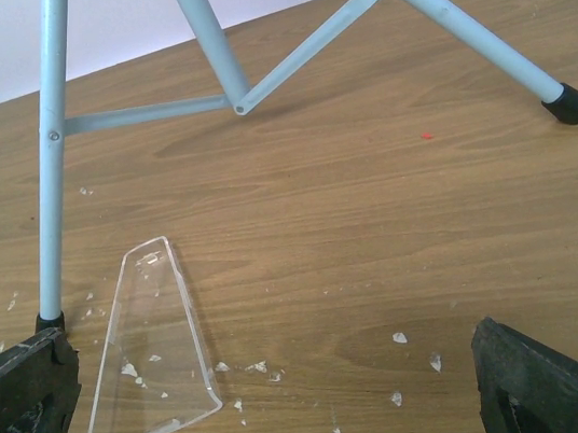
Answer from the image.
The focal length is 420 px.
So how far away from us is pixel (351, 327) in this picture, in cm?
Maybe 24.2 cm.
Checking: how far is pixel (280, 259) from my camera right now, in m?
The depth is 0.287 m.
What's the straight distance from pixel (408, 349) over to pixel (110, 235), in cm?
Best guess: 26.3 cm.
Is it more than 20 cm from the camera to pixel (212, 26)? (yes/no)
yes
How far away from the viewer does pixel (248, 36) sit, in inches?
It's 19.9 in away.
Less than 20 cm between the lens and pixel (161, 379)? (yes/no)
no
